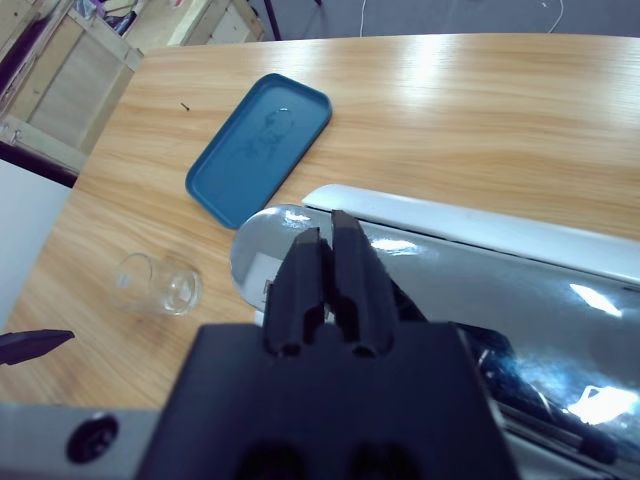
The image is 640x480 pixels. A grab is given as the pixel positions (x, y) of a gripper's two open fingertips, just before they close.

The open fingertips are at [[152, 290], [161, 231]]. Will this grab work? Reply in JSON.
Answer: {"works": false, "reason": "finger_hits_object"}

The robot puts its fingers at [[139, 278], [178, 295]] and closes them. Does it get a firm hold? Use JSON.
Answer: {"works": false, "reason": "slips"}

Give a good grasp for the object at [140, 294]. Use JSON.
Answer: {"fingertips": [[145, 315], [158, 255]]}

